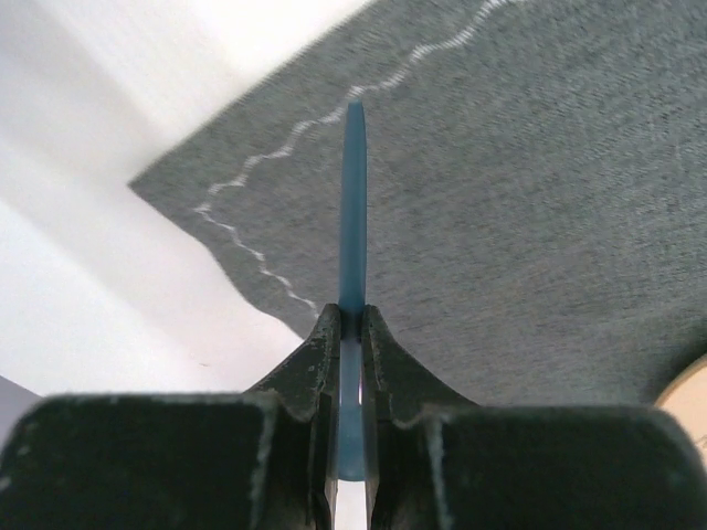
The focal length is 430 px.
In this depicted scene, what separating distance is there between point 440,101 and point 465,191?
1.51 inches

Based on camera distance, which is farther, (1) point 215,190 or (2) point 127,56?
(1) point 215,190

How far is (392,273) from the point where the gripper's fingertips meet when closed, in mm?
60

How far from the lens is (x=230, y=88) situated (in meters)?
0.150

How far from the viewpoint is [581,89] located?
13.7cm

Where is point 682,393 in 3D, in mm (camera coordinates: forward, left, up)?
(208, -158, -63)

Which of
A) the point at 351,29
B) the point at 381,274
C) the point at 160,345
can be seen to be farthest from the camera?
the point at 160,345

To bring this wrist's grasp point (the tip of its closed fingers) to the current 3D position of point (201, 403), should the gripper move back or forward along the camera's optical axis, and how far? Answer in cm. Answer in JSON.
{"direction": "back", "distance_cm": 11.5}

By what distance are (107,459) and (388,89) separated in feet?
0.450

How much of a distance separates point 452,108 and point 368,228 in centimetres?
6.2

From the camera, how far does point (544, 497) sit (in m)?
0.030

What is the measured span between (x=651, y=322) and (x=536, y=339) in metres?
0.053

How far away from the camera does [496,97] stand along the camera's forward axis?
0.466 ft

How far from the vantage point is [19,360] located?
318mm

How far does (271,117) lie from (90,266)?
0.145 metres

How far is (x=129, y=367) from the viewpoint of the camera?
0.304 m

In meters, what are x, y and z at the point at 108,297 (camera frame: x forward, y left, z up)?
(0.247, 0.143, -0.019)

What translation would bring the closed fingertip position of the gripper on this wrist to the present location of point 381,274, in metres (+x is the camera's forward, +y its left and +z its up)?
(0.057, -0.014, 0.012)

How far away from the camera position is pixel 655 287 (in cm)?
18.9

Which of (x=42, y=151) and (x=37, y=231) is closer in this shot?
(x=42, y=151)

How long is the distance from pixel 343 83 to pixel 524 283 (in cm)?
12.1

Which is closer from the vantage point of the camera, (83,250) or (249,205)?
(249,205)

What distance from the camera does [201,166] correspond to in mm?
173

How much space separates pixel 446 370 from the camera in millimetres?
257

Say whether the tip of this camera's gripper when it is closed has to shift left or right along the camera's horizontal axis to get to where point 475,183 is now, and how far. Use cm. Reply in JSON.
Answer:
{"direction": "right", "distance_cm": 4.7}

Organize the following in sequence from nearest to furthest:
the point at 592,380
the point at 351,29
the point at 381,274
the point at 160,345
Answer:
the point at 351,29, the point at 381,274, the point at 592,380, the point at 160,345

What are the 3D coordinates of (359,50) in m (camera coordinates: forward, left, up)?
(0.136, -0.001, 0.068)
